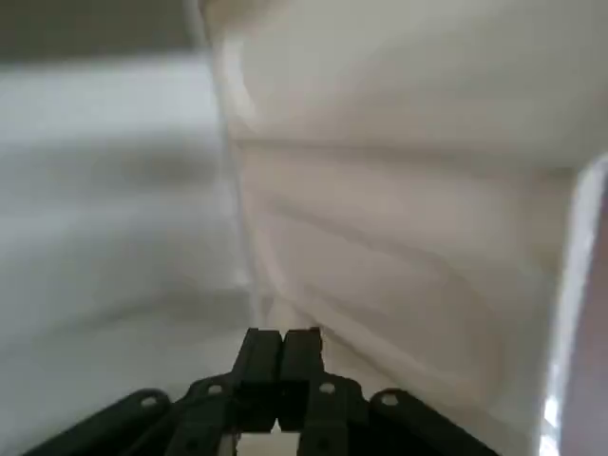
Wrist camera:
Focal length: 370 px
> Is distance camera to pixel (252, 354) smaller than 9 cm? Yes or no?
no
